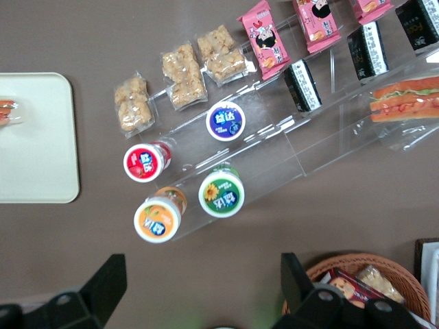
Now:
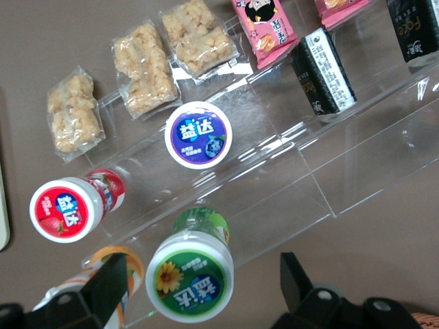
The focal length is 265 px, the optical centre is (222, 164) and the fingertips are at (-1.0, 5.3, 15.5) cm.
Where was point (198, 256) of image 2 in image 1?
[227, 181]
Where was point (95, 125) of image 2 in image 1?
[149, 113]
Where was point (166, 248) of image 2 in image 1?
[210, 176]
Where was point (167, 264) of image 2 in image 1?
[210, 184]
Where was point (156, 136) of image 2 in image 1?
[193, 122]
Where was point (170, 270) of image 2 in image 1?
[212, 188]
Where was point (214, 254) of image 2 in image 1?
[235, 181]
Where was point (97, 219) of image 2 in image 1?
[161, 169]
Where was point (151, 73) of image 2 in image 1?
[190, 79]
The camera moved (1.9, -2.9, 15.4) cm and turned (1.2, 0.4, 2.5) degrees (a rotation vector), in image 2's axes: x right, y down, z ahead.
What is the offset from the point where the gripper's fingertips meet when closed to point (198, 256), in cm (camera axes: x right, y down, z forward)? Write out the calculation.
Match in image 1: (227, 181)
Lens distortion: small
With the camera's turn undone = (227, 181) rotated by (-1.2, -0.4, -2.5) degrees = (226, 186)
Disparity in y = 186 − 256 = -70 px
Pixels from centre = 186 − 164 = 22 px
Depth = (focal length × move down − pixels from centre × move ahead) ÷ disparity = (265 × (-2.9) − 22 × 15.4) ÷ (-70) = (-768.5 − 338.8) ÷ (-70) = -1107.3 ÷ (-70) = 15.8 cm
Right of the camera = (x − centre x) × depth ÷ focal length = (198 − 222) × 15.8 ÷ 265 = -1.4 cm
Down from the camera = (y − centre y) × depth ÷ focal length = (256 − 164) × 15.8 ÷ 265 = 5.5 cm
Offset = (right, down, depth) − fingertips = (-1.4, 5.5, 15.8) − (-1.0, 5.3, 15.5) = (-0.4, 0.2, 0.3) cm
Would closing now pinch that exact spot? yes
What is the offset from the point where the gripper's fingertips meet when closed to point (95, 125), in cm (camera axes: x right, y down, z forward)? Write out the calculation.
Match in image 1: (149, 113)
Lens distortion: small
With the camera's turn undone = (149, 113) rotated by (-1.2, -0.4, -2.5) degrees = (145, 122)
Disparity in x = 145 − 95 = 50 px
Pixels from centre = 145 − 222 = -77 px
Depth = (focal length × move right − pixels from centre × move ahead) ÷ disparity = (265 × 1.9 − (-77) × 15.4) ÷ 50 = (503.5 − (-1185.8)) ÷ 50 = 1689.3 ÷ 50 = 33.8 cm
Right of the camera ≈ -16.4 cm
Down from the camera ≈ -5.0 cm
Offset = (right, down, depth) − fingertips = (-16.4, -5.0, 33.8) − (-1.0, 5.3, 15.5) = (-15.4, -10.3, 18.3) cm
Would closing now pinch that exact spot? no
